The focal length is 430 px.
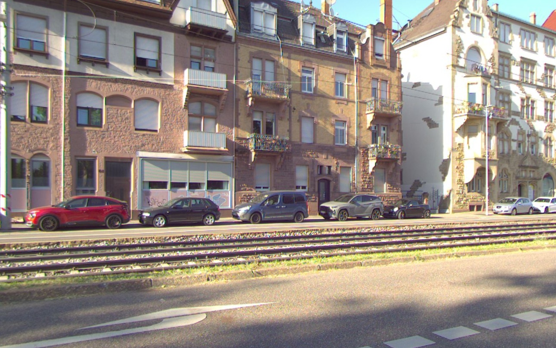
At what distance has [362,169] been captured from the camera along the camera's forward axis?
32986 mm

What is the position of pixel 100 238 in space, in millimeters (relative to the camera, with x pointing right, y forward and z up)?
(-5490, 13286, -1926)

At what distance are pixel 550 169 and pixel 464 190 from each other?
14.9m

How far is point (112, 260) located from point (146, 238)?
414 centimetres

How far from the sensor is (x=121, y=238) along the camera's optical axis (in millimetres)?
13637

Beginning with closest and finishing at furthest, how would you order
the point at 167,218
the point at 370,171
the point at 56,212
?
the point at 56,212, the point at 167,218, the point at 370,171

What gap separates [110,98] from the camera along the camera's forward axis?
81.2 feet

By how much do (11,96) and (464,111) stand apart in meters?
33.1

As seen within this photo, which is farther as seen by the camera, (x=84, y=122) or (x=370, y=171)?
(x=370, y=171)

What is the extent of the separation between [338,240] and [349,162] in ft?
64.3

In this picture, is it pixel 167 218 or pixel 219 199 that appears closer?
pixel 167 218

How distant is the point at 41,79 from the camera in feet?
75.3

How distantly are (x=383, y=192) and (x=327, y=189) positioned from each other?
5.17m

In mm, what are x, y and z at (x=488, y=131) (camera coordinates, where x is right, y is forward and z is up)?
(19302, 39079, 3755)

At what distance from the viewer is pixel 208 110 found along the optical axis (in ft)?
90.5

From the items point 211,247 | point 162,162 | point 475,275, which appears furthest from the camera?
point 162,162

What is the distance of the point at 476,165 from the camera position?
131 ft

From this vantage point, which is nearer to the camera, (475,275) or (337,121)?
(475,275)

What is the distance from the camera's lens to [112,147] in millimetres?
24452

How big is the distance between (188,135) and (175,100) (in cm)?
227

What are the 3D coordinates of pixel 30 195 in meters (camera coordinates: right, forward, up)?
(-12.97, 22.69, -1.12)

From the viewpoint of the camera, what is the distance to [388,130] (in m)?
34.5

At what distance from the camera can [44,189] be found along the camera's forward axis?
2299cm
